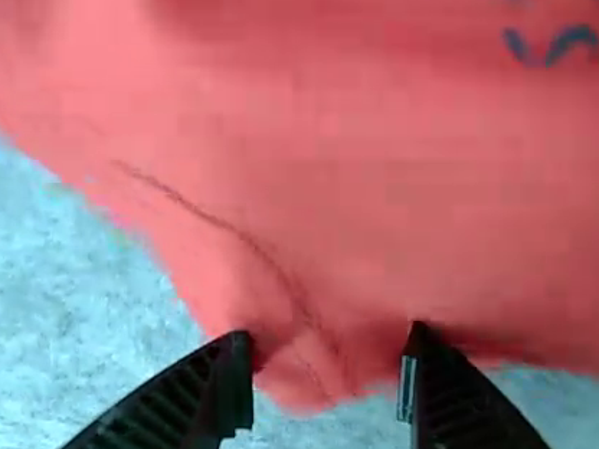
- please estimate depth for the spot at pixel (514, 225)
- around 4.2 inches
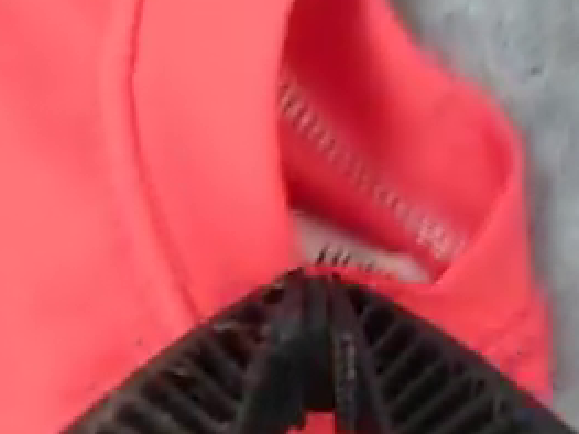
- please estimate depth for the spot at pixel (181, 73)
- around 5.1 inches
